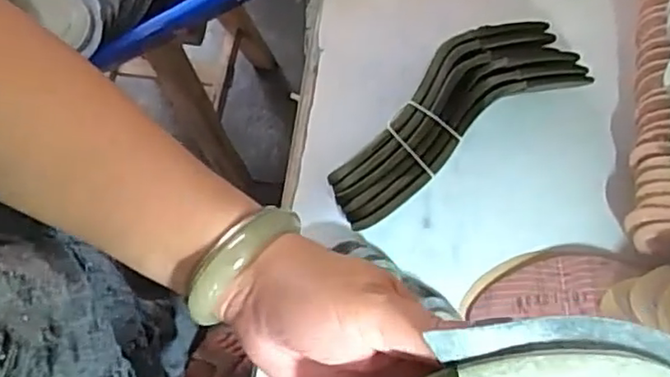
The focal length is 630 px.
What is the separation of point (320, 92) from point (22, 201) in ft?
1.074

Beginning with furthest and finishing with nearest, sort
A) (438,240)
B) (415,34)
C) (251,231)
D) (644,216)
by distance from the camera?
(415,34) > (438,240) > (644,216) > (251,231)

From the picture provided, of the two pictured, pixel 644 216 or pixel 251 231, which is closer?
pixel 251 231

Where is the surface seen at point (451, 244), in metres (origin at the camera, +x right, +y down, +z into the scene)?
(0.101, 0.048, 0.548)

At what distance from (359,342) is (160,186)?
12.1 cm

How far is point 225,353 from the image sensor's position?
1.209 metres

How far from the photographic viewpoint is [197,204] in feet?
0.983

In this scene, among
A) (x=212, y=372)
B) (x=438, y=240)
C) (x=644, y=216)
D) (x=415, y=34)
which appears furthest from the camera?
(x=212, y=372)

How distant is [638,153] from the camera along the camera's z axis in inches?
20.05

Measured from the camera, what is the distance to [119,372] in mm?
327

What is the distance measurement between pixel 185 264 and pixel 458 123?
11.24 inches

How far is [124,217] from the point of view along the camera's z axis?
299 millimetres

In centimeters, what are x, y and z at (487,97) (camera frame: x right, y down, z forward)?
(12.1, -7.2, 50.0)

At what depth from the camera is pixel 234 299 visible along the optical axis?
29.1 cm

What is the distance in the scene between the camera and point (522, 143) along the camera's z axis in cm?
55.6

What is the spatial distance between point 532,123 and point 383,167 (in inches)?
5.84

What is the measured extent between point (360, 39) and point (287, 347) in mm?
390

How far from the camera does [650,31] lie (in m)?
0.533

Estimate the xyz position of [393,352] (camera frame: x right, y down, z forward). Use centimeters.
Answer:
(2.4, 6.9, 26.4)

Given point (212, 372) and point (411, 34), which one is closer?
point (411, 34)

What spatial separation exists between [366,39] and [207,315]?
374mm

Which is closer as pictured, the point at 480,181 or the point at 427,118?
the point at 427,118

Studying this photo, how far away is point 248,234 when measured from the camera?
0.295 metres
